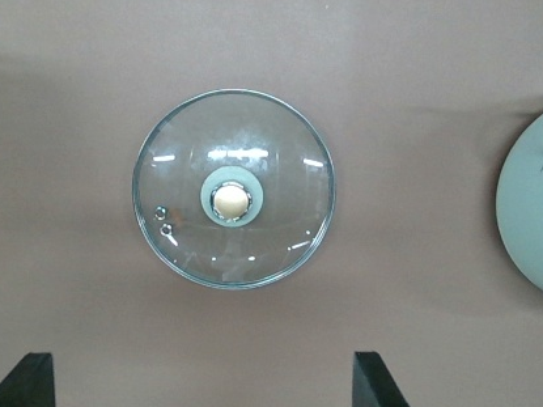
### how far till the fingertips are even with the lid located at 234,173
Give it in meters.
Around 0.418 meters forward.

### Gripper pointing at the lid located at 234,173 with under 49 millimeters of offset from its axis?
yep

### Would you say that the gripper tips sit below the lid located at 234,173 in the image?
Yep.

